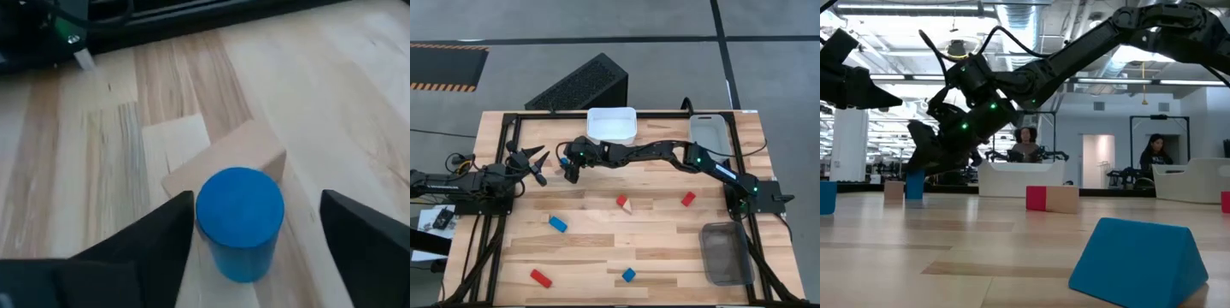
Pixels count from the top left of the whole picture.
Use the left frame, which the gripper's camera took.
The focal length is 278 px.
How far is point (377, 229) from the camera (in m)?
0.072
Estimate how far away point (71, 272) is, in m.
0.037
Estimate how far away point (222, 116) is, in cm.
20.1
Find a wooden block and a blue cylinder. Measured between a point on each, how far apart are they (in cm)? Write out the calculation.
Wooden block: pixel (233, 154), depth ≈ 14.2 cm
Blue cylinder: pixel (238, 220), depth ≈ 8.8 cm
Difference across the image ≈ 2.1 cm
Depth difference = 14.2 - 8.8 = 5.4 cm
Total distance = sqrt(difference across the image^2 + depth difference^2) = sqrt(2.1^2 + 5.4^2) = 5.8 cm
